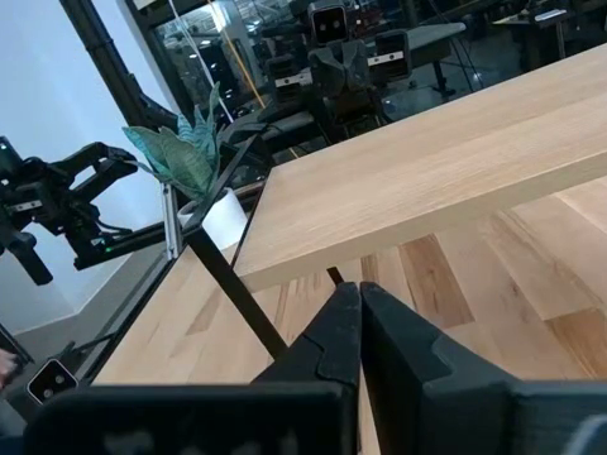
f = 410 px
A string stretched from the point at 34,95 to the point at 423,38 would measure 107 inches.
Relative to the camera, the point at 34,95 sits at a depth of 108 inches.
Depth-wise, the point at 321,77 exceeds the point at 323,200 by 11 inches.
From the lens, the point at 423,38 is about 40 inches away.
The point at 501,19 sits 106 inches from the camera.
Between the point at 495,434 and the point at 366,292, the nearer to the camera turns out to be the point at 495,434.
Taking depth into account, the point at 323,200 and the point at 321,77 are 13 inches apart.
